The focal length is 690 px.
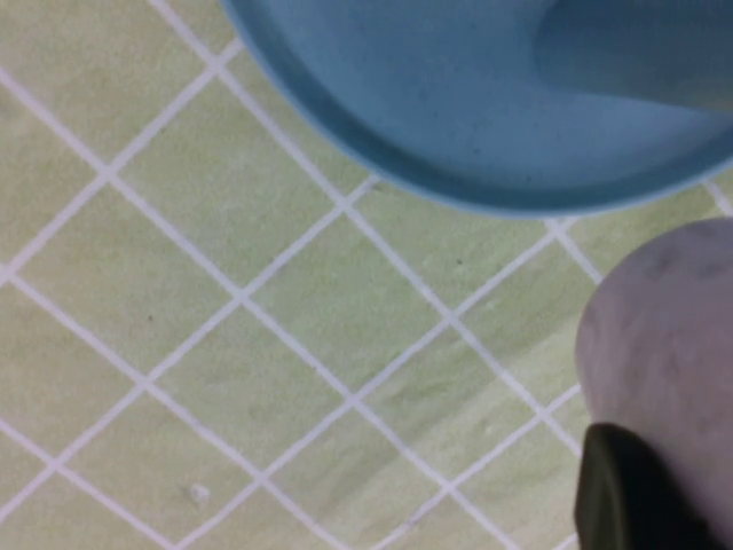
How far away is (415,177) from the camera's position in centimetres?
18.5

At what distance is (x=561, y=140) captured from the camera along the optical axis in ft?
0.629

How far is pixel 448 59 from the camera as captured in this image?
18.1 centimetres

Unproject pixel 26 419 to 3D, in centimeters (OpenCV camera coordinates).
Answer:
(-9.9, 3.8, 20.6)

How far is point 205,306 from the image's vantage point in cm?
19.9

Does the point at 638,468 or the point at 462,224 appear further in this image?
the point at 462,224

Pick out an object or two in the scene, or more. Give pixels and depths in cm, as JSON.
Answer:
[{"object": "table", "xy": [229, 343], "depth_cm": 20.4}, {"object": "pale pink cup", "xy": [670, 343], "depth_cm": 10.8}]

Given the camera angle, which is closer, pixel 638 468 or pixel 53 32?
pixel 638 468

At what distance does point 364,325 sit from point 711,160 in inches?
4.20

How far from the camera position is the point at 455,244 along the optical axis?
201 millimetres

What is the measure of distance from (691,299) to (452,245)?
95 mm

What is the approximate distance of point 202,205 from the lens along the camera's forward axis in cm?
18.9

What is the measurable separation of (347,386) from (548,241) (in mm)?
74

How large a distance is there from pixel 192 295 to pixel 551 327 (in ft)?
0.355

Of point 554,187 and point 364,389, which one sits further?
point 364,389

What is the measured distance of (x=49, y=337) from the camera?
0.648 ft

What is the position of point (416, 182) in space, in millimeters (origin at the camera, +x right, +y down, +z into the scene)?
(14, -29, 184)

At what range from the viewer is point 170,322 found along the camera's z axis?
200 mm
